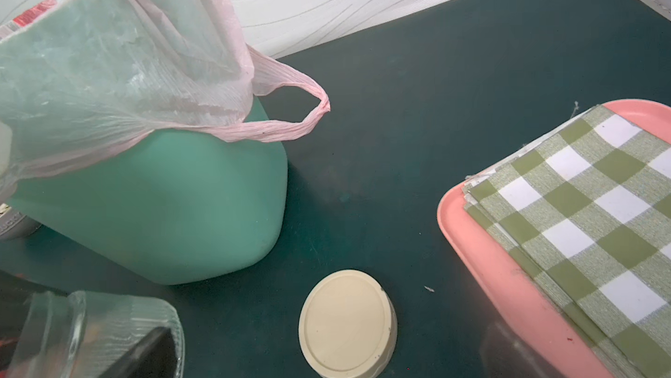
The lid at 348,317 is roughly 8.2 centimetres across.
